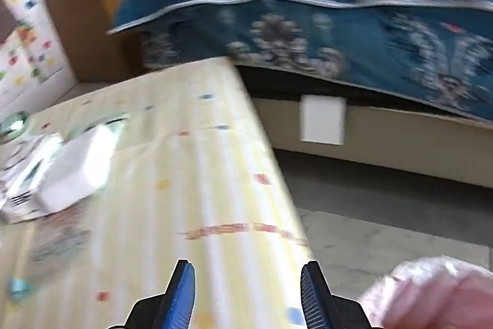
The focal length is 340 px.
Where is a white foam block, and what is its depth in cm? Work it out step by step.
Location: (320, 113)
Opposite edges: (300, 118), (344, 121)
Size in the image = √((344 − 300)² + (121 − 118)²) = 44 px
True size ≈ 8.7 cm
Distance = focal length × true size ÷ size in the image = 340 × 8.7 ÷ 44 = 67.2 cm
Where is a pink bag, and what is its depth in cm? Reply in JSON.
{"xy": [448, 308], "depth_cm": 40.7}
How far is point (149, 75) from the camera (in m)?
0.54
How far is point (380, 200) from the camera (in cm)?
80.7
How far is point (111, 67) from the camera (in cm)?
148.5
